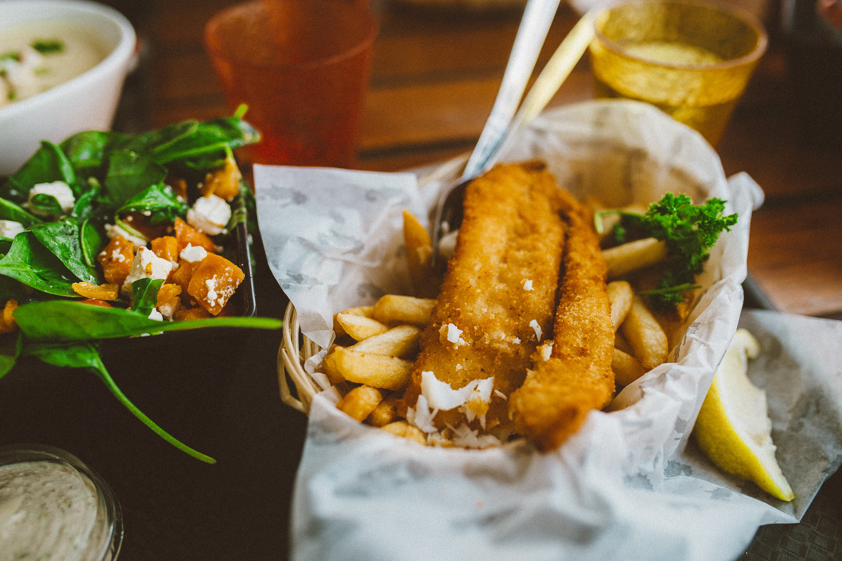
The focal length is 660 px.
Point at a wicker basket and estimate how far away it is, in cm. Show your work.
Pixel: (308, 347)
Edge pixels: (280, 398), (465, 153)
Span in the image = sqrt((465 - 280)^2 + (398 - 153)^2) = 307 px
Real span ≈ 13.1 cm
Depth = focal length * real span / span in the image = 660 * 13.1 / 307 = 28.2 cm
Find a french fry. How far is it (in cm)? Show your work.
Pixel: (419, 257)
Edge pixels: (408, 210), (428, 295)
Span in the image = sqrt((428 - 408)^2 + (295 - 210)^2) = 87 px
Real span ≈ 4.4 cm
Depth = focal length * real span / span in the image = 660 * 4.4 / 87 = 33.4 cm
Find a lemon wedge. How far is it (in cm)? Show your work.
Pixel: (740, 421)
Edge pixels: (737, 330), (767, 492)
Span in the image = sqrt((767 - 737)^2 + (492 - 330)^2) = 165 px
Real span ≈ 7.2 cm
Depth = focal length * real span / span in the image = 660 * 7.2 / 165 = 28.8 cm
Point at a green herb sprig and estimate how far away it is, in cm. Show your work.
Pixel: (679, 240)
Edge pixels: (650, 302), (690, 199)
Span in the image = sqrt((690 - 650)^2 + (302 - 199)^2) = 110 px
Real span ≈ 5.3 cm
Depth = focal length * real span / span in the image = 660 * 5.3 / 110 = 31.8 cm
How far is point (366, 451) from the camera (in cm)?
24.3
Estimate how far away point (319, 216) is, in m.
0.334
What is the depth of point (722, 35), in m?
0.416
